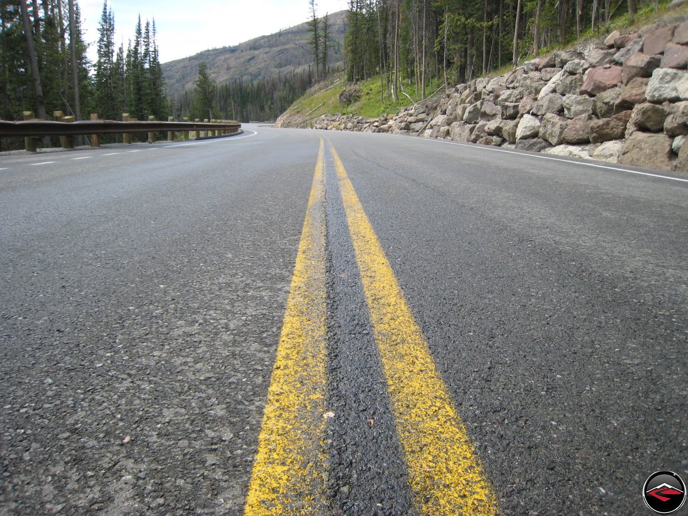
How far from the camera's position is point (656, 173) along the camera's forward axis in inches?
275

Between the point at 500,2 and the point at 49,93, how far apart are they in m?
37.5

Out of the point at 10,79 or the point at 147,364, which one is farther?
the point at 10,79

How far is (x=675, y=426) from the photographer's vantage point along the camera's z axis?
1.17 m

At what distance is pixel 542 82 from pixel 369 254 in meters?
16.1

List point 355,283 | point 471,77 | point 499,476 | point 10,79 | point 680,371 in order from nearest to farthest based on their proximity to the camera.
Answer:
1. point 499,476
2. point 680,371
3. point 355,283
4. point 10,79
5. point 471,77

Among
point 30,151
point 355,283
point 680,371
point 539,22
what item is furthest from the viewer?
point 539,22

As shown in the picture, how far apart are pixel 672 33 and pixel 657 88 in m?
2.29

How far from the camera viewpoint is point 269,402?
1.25 m

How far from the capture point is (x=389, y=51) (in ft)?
198

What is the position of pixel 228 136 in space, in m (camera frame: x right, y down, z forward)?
(-6.81, -7.19, 24.84)

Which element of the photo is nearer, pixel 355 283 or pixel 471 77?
pixel 355 283

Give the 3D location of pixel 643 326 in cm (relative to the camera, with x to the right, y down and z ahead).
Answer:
(124, 29, 175)

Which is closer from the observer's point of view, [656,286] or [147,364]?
[147,364]

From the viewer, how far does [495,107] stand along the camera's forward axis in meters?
17.8

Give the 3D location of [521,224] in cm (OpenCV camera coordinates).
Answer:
(143, -27, 339)

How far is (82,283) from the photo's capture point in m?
2.20

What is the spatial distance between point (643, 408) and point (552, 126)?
42.1 feet

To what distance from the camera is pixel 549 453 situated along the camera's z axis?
1.08 m

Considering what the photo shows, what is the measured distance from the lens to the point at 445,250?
8.87 feet

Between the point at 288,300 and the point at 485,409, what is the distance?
3.35 feet

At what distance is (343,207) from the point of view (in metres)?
3.96

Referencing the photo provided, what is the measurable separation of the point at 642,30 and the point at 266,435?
599 inches
